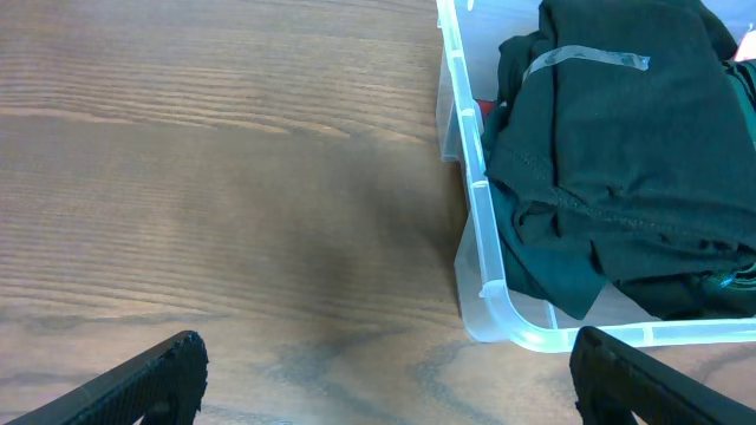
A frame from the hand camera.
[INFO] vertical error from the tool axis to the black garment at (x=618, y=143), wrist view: up 0.7 in
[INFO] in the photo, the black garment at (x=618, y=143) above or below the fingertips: above
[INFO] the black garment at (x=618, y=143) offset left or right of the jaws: right 4.9 in
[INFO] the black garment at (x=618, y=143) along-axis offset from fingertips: 4.8 in
